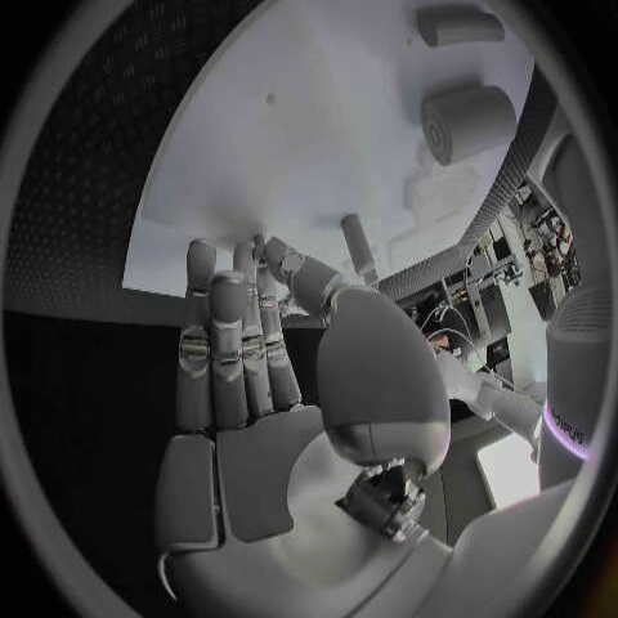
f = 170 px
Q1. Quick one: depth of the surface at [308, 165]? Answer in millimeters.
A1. about 93 mm

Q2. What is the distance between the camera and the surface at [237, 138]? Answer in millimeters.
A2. about 64 mm

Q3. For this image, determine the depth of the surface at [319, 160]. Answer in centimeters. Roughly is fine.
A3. about 9 cm

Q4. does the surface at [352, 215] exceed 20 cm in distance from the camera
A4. no

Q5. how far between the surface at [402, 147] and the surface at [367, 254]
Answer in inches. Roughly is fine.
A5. about 3 in

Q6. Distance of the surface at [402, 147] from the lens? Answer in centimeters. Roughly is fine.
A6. about 9 cm

